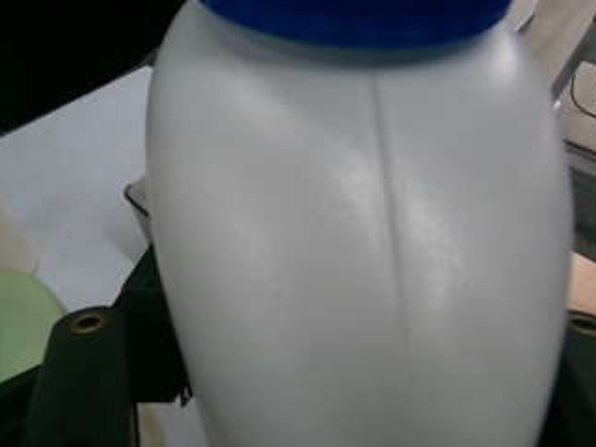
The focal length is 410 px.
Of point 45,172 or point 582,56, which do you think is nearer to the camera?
point 45,172

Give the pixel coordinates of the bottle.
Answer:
(360, 243)

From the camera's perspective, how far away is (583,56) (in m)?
1.378

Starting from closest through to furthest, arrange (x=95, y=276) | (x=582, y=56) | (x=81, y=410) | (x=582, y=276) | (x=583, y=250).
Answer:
(x=81, y=410)
(x=95, y=276)
(x=582, y=276)
(x=583, y=250)
(x=582, y=56)

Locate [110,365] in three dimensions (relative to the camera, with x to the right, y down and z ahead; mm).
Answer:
(-30, 23, 62)

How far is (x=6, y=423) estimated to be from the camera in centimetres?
6.6

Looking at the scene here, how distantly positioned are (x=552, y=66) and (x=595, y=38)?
1.767ft

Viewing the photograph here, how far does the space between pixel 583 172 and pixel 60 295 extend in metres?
1.602

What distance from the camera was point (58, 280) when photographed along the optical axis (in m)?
0.354

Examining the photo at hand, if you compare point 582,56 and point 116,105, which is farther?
point 582,56

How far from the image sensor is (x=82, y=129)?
484 millimetres

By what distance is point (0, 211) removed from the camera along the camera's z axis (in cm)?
31.9

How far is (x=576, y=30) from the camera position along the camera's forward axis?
202.4 centimetres

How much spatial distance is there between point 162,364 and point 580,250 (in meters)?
1.416

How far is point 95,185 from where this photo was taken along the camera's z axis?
0.428 meters

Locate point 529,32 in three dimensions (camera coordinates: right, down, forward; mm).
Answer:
(1105, -914, 1998)

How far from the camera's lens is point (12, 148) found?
45.7 centimetres
